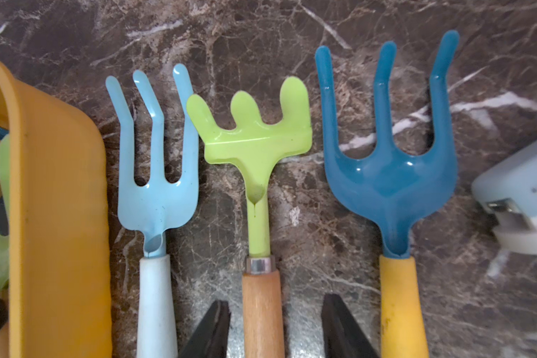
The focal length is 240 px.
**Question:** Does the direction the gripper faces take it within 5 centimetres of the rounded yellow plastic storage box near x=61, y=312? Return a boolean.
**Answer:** False

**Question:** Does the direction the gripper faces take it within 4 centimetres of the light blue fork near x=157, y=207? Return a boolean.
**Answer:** False

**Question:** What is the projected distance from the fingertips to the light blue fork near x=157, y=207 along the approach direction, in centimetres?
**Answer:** 7.3 centimetres

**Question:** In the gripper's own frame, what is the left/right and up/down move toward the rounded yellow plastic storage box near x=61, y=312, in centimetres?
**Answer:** Left 11.3 centimetres / down 3.0 centimetres

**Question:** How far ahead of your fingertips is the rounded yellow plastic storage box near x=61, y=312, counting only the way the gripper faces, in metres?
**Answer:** 0.021 metres

